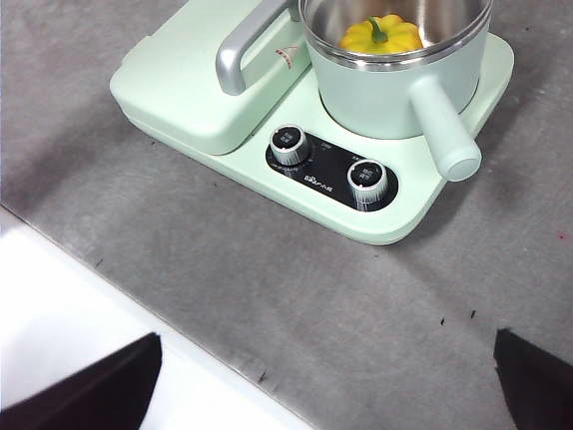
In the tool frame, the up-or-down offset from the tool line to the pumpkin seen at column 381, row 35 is 95 mm up.
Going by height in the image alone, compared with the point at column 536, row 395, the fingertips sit higher.
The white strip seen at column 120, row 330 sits 366 mm from the gripper's fingertips.
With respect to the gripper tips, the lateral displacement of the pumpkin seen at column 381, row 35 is 47 mm to the right.
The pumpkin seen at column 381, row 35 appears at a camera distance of 396 mm.
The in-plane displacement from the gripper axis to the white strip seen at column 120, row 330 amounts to 196 mm to the left and 164 mm down.
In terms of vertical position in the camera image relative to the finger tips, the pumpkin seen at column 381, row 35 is further up.
